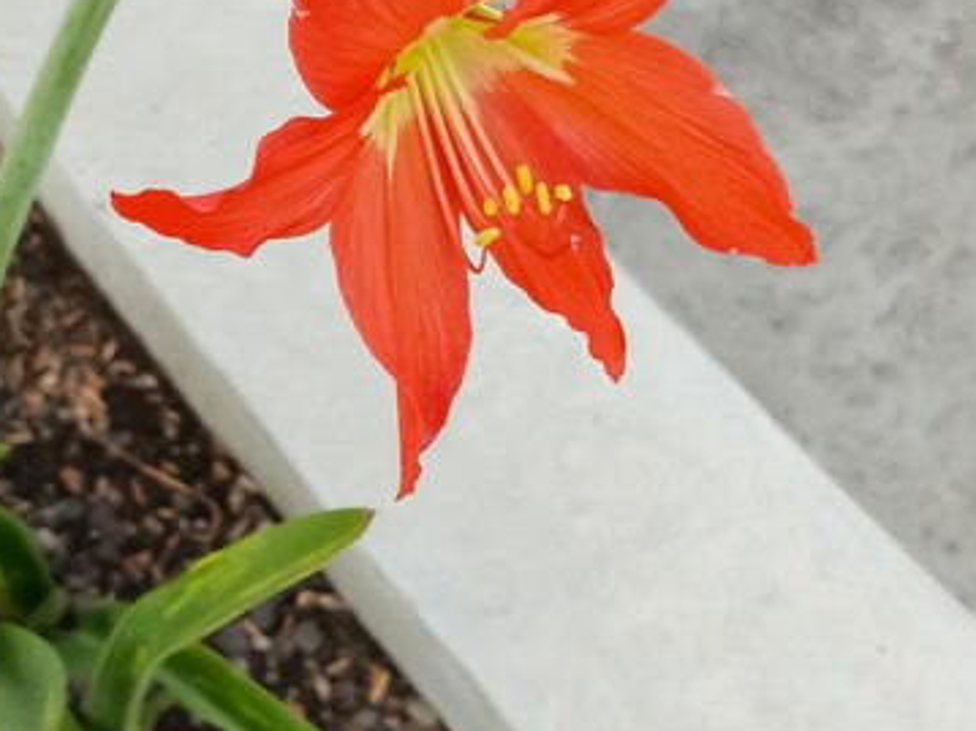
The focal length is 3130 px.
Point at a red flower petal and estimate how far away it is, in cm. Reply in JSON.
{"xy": [406, 283], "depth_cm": 72.6}
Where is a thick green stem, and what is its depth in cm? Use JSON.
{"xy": [61, 96], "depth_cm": 81.0}
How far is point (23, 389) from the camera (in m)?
1.11
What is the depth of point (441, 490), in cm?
103.7
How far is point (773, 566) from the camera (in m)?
1.02
